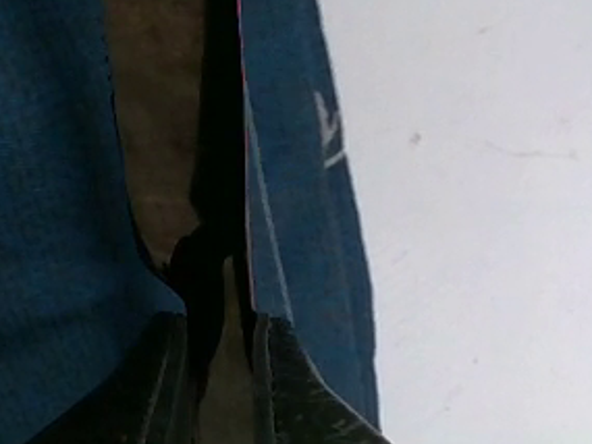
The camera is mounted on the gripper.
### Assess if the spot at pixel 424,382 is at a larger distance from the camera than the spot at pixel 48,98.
yes

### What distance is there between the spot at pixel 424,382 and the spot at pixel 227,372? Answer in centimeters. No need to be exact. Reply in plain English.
10 centimeters or so.

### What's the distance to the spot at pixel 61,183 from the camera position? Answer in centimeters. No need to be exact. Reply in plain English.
Approximately 14 centimeters.

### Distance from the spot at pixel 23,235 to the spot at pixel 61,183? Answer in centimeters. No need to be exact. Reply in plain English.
Around 1 centimeter, point to point.

